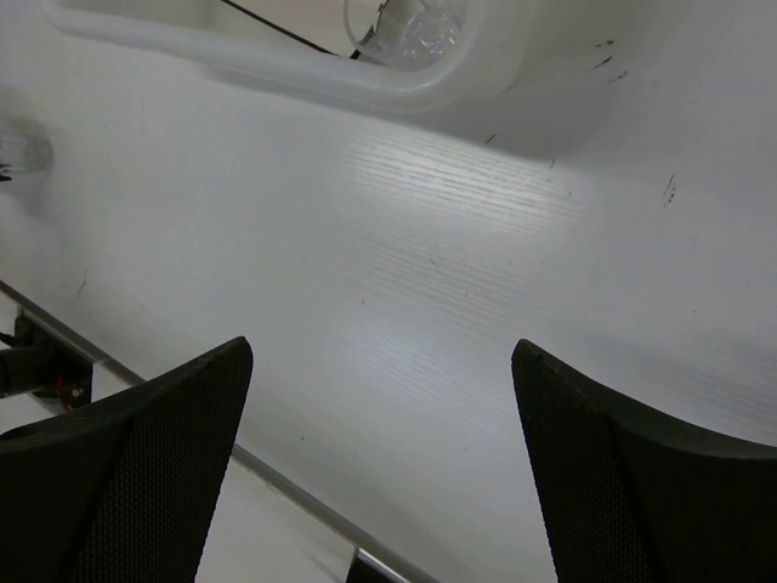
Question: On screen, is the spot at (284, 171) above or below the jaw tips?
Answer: above

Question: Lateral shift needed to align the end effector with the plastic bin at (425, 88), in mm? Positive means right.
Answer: 17

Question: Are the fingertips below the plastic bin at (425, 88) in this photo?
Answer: yes

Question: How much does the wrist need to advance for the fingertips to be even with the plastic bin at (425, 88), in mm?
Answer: 127

